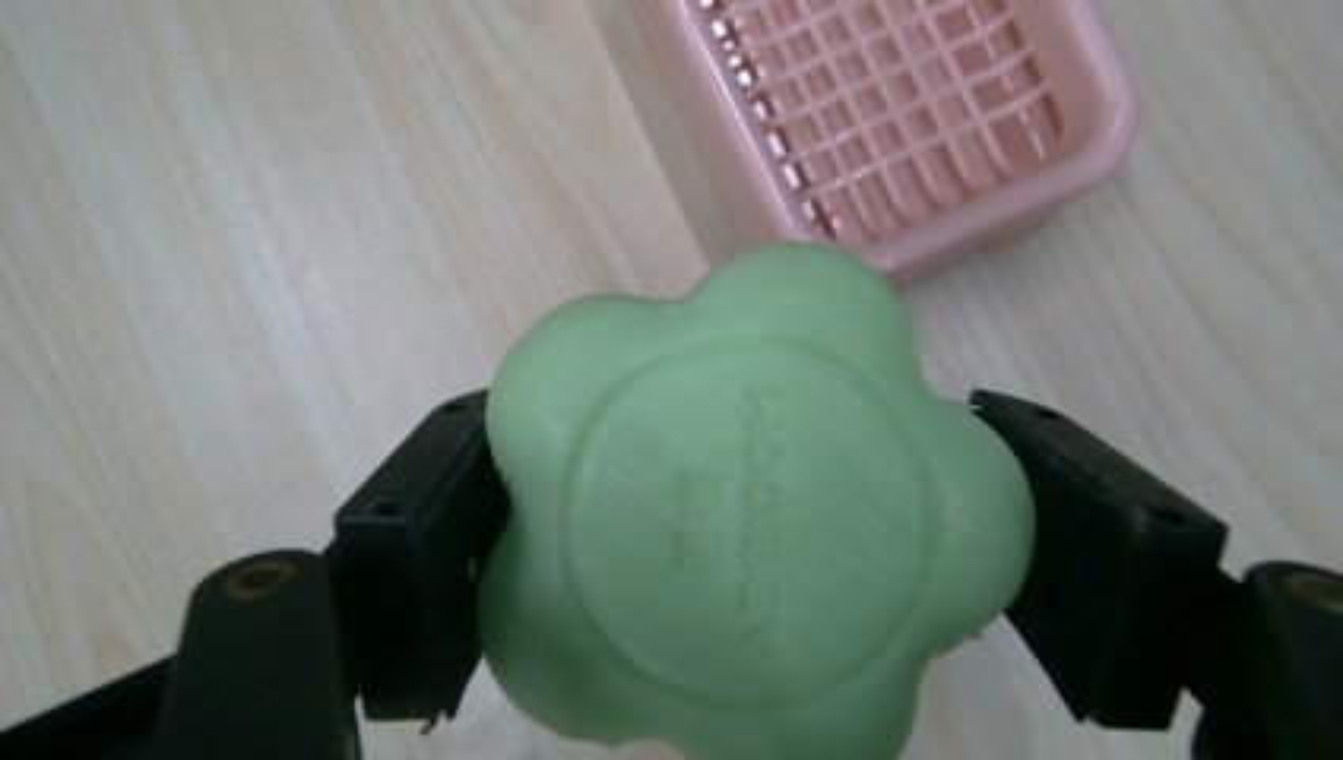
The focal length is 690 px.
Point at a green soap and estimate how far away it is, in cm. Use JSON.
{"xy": [768, 539], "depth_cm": 6.8}
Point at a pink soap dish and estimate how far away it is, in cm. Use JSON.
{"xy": [901, 121], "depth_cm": 16.0}
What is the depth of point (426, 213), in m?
0.177
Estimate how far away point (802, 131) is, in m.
0.160
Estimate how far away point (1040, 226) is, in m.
0.170
